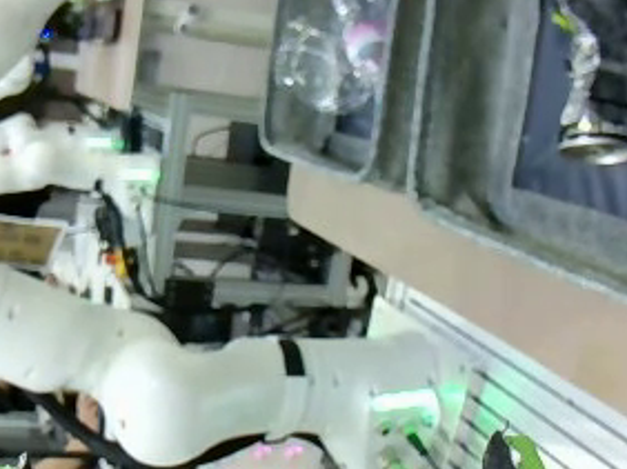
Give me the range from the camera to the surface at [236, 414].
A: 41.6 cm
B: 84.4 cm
B
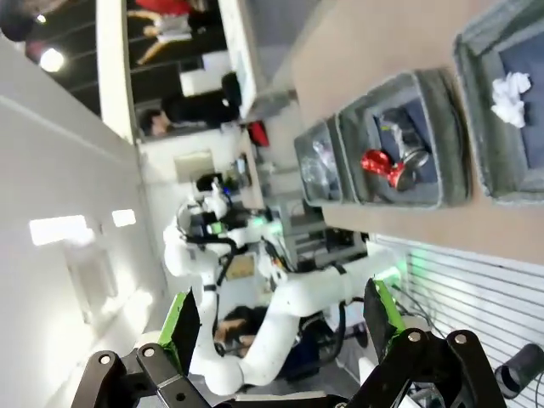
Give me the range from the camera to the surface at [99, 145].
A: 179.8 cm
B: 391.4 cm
B
